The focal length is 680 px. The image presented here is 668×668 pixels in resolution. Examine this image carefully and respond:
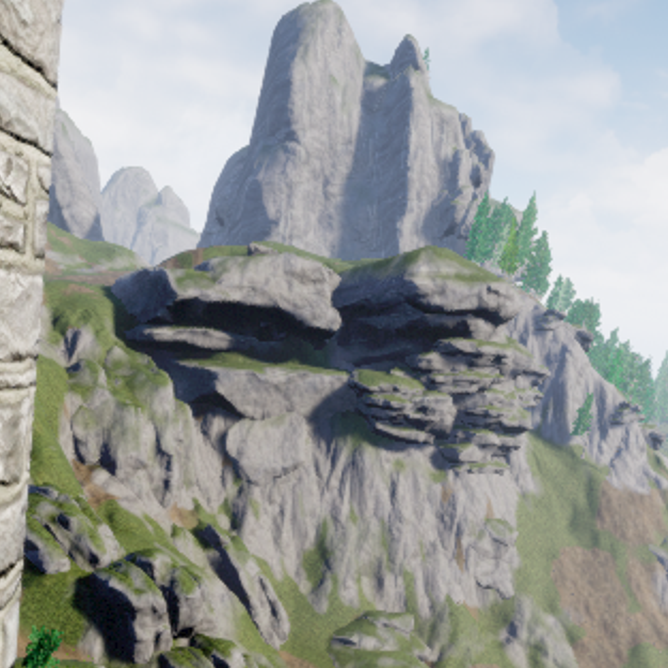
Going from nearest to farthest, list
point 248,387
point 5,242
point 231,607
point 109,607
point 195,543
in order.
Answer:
point 5,242 < point 109,607 < point 231,607 < point 195,543 < point 248,387

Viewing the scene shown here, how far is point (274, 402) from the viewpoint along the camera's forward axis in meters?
78.1

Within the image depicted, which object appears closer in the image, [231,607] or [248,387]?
[231,607]

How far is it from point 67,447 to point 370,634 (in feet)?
117

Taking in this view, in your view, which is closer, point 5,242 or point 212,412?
point 5,242

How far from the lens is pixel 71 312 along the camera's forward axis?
7556 cm

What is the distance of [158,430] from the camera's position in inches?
2624

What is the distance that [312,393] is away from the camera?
79.7m

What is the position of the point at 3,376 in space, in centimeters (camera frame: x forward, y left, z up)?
(402, 201, -28)

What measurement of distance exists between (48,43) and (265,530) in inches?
2848

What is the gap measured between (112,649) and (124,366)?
38437 millimetres

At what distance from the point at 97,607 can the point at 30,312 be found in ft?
138

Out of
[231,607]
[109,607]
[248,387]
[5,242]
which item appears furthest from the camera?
[248,387]

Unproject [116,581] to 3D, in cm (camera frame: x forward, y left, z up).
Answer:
(3971, 1359, -1548)

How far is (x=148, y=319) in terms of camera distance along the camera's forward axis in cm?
7718

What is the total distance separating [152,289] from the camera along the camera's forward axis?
79.7m

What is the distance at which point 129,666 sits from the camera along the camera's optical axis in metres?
38.2

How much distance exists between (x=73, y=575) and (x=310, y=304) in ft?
147

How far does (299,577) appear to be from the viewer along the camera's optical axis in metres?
71.5

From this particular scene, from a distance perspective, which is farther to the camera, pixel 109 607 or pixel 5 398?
pixel 109 607

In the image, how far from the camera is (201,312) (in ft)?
255

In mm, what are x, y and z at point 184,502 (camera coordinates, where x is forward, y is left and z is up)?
(68106, 15655, -17795)

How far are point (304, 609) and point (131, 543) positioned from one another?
23.2 metres
